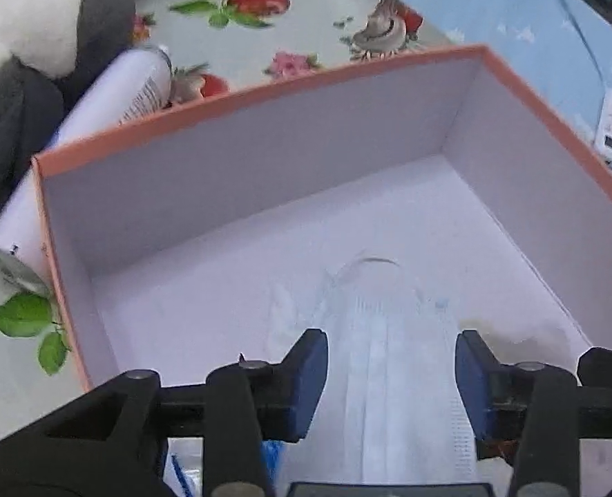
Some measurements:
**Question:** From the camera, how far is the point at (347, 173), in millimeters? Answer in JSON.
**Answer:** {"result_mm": 387}

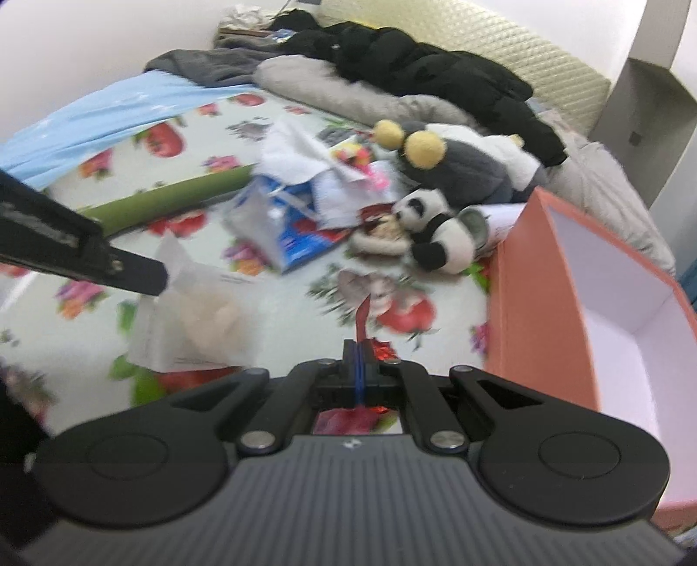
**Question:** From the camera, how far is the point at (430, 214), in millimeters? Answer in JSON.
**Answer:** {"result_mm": 350}

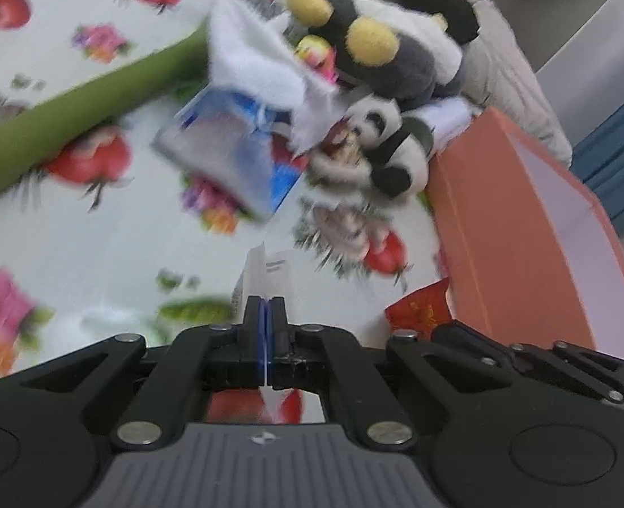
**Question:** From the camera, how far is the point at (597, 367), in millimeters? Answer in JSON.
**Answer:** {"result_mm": 174}

